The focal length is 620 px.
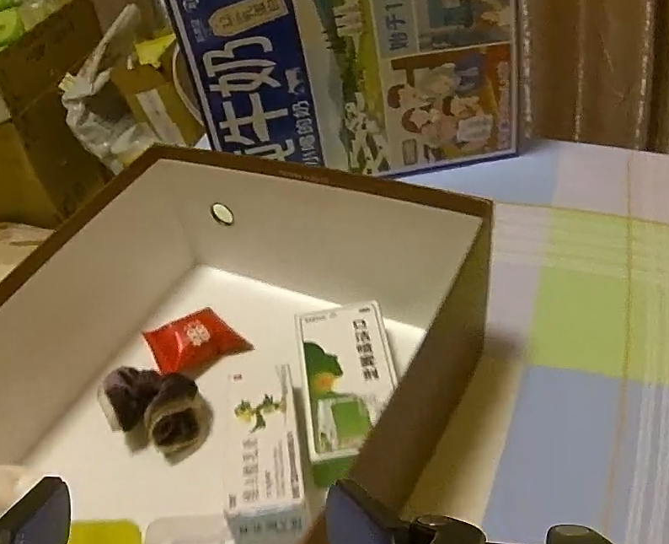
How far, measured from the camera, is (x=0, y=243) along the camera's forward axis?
3.569 ft

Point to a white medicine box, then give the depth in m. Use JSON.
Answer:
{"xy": [264, 457], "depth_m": 0.303}

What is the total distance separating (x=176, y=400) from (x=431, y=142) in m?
0.320

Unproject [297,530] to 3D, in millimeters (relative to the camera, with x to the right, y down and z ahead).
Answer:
(-14, 118, 274)

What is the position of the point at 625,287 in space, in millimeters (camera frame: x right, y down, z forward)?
(218, 6, 433)

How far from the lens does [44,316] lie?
36.8cm

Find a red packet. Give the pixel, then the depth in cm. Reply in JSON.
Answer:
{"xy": [196, 339], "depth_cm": 40.5}

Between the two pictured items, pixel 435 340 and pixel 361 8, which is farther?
pixel 361 8

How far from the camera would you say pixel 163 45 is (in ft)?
3.376

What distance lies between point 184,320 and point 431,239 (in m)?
0.175

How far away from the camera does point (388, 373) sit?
36.0 centimetres

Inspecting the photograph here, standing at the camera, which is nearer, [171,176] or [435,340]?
[435,340]

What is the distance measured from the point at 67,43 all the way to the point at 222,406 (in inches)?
40.28

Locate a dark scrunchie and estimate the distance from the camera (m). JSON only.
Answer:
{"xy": [154, 408], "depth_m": 0.349}

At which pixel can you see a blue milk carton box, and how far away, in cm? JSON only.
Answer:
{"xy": [352, 44], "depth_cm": 47.1}

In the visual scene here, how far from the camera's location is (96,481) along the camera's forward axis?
355mm

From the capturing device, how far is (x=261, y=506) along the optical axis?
0.888 feet

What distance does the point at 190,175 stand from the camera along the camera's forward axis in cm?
42.8

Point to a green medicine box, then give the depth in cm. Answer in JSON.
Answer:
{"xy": [344, 381], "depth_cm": 35.8}

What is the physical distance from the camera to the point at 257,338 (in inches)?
17.10

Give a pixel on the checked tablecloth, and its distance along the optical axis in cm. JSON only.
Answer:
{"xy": [647, 364], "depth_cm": 37.9}

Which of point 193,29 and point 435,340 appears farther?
point 193,29

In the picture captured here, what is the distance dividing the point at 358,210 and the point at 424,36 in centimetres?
18.9
